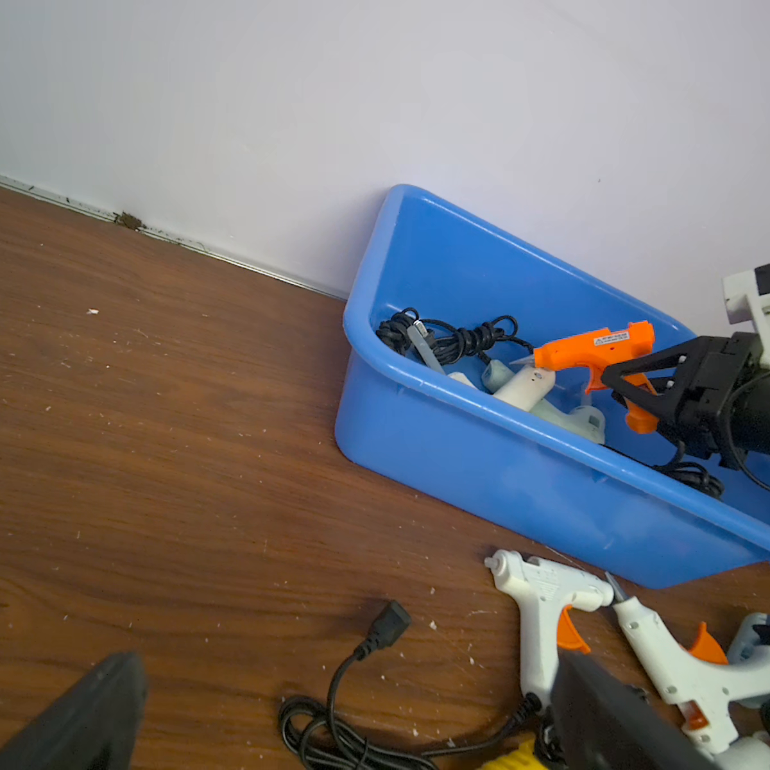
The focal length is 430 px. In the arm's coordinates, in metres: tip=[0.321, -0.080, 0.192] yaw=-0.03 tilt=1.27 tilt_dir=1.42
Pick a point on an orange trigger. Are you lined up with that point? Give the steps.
Orange trigger: at (567, 634)
Where the gripper would land if lowered straight down: below the image
Offset right in the image ~ 0.245 m
Offset up in the image ~ 0.086 m
Image right, in the arm's axes = (cos(yaw), sin(yaw)) = (cos(-0.03), sin(-0.03)) = (1.000, -0.030)
Image up, in the arm's axes = (-sin(yaw), cos(yaw)) = (0.030, 1.000)
Move = offset right * image right + offset up * image up = 0.245 * (1.000, -0.030) + 0.086 * (0.030, 1.000) = (0.248, 0.079) m
New position = tip + move = (0.321, -0.080) + (0.248, 0.079) = (0.569, -0.001) m
Length of the move = sqrt(0.248**2 + 0.079**2) = 0.260 m
Lined up (within 0.02 m)? 0.260 >= 0.02, so no
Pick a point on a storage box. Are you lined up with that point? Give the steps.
Storage box: at (422, 428)
Where the gripper would land if lowered straight down: below the image
Offset right in the image ~ 0.100 m
Offset up in the image ~ 0.178 m
Image right, in the arm's axes = (cos(yaw), sin(yaw)) = (cos(-0.03), sin(-0.03)) = (1.000, -0.030)
Image up, in the arm's axes = (-sin(yaw), cos(yaw)) = (0.030, 1.000)
Move = offset right * image right + offset up * image up = 0.100 * (1.000, -0.030) + 0.178 * (0.030, 1.000) = (0.105, 0.175) m
New position = tip + move = (0.321, -0.080) + (0.105, 0.175) = (0.426, 0.095) m
Length of the move = sqrt(0.105**2 + 0.175**2) = 0.204 m
Lined up (within 0.02 m)? 0.204 >= 0.02, so no
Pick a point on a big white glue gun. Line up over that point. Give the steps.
Big white glue gun: at (546, 586)
Where the gripper would land if lowered straight down: below the image
Offset right in the image ~ 0.227 m
Offset up in the image ~ 0.114 m
Image right, in the arm's axes = (cos(yaw), sin(yaw)) = (cos(-0.03), sin(-0.03)) = (1.000, -0.030)
Image up, in the arm's axes = (-sin(yaw), cos(yaw)) = (0.030, 1.000)
Move = offset right * image right + offset up * image up = 0.227 * (1.000, -0.030) + 0.114 * (0.030, 1.000) = (0.230, 0.107) m
New position = tip + move = (0.321, -0.080) + (0.230, 0.107) = (0.551, 0.027) m
Length of the move = sqrt(0.230**2 + 0.107**2) = 0.254 m
Lined up before moving (within 0.02 m)? 0.254 >= 0.02, so no
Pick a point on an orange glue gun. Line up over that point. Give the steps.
Orange glue gun: at (597, 348)
Where the gripper would land if lowered straight down: below the image
Offset right in the image ~ 0.279 m
Offset up in the image ~ 0.296 m
Image right, in the arm's axes = (cos(yaw), sin(yaw)) = (cos(-0.03), sin(-0.03)) = (1.000, -0.030)
Image up, in the arm's axes = (-sin(yaw), cos(yaw)) = (0.030, 1.000)
Move = offset right * image right + offset up * image up = 0.279 * (1.000, -0.030) + 0.296 * (0.030, 1.000) = (0.288, 0.288) m
New position = tip + move = (0.321, -0.080) + (0.288, 0.288) = (0.609, 0.208) m
Length of the move = sqrt(0.288**2 + 0.288**2) = 0.407 m
Lined up before moving (within 0.02 m)? 0.407 >= 0.02, so no
